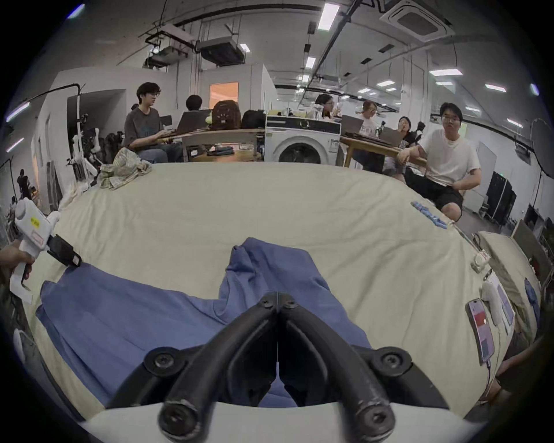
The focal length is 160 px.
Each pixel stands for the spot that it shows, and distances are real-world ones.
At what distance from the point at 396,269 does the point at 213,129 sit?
4.647 feet

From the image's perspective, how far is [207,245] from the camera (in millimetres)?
290

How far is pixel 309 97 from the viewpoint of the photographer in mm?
5634

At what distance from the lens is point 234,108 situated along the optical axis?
105.4 cm

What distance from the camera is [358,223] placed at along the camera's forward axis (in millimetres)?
377

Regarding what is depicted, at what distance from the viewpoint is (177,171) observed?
0.70 meters

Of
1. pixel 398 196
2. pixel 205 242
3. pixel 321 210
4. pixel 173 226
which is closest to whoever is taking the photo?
pixel 205 242

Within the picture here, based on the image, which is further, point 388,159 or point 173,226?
point 388,159

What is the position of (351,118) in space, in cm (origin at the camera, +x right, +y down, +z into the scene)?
(72.4, -100.3, 127.9)

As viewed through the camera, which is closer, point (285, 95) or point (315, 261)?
point (315, 261)

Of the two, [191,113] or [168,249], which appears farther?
[191,113]

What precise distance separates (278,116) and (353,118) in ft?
2.62

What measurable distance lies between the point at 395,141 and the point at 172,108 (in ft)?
20.46

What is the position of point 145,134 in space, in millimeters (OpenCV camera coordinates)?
(-1276, -849, 1110)

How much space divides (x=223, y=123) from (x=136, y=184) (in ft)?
2.69

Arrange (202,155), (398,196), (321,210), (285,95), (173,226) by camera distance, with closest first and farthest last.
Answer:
(173,226), (321,210), (398,196), (202,155), (285,95)

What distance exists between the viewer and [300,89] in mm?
5444

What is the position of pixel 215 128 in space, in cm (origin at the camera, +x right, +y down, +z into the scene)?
(-47.8, -73.4, 109.9)

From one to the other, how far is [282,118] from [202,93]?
18.677 ft

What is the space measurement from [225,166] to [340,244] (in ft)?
2.21

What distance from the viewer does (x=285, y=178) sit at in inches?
24.54

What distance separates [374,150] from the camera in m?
1.09

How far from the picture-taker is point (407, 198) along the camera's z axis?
56.7 centimetres
